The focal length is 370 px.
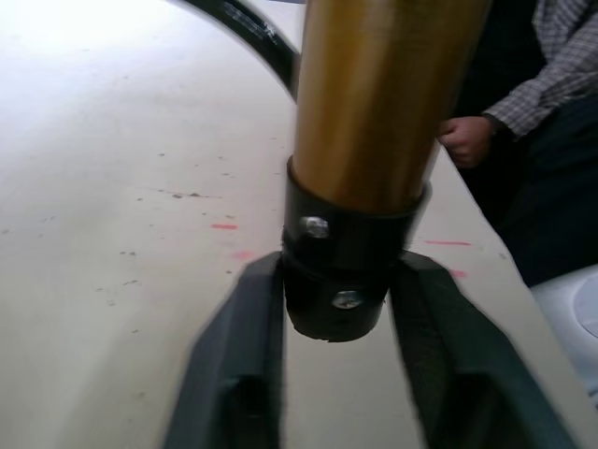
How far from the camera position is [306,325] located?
9.1cm

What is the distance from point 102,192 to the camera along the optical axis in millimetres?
164

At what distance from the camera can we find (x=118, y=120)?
0.690 ft

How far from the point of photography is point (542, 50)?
27.42 inches

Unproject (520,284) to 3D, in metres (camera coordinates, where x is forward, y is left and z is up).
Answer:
(0.156, -0.095, -0.026)

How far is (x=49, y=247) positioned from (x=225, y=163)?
8.9 cm

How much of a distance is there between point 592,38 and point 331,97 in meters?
0.74

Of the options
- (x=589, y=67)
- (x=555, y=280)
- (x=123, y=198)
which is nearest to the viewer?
(x=123, y=198)

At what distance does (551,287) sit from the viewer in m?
0.29

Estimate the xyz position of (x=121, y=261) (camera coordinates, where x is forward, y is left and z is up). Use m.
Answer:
(0.135, 0.065, -0.014)

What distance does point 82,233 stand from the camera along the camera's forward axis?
143 millimetres

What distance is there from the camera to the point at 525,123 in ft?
2.08

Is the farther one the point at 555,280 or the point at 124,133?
the point at 555,280

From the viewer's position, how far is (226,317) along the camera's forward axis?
0.225 feet

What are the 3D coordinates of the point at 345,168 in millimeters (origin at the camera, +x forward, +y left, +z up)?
(67, -9, 10)

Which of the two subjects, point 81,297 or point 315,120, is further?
point 81,297

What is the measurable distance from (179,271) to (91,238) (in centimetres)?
4.0

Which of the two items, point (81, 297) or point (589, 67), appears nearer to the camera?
point (81, 297)

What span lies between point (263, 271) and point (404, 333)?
0.108ft

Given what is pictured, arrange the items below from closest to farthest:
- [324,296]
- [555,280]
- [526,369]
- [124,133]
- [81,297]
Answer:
[526,369]
[324,296]
[81,297]
[124,133]
[555,280]

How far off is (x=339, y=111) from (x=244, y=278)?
0.128ft

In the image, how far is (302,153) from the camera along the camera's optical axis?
72 mm

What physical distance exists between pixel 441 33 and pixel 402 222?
0.112 feet
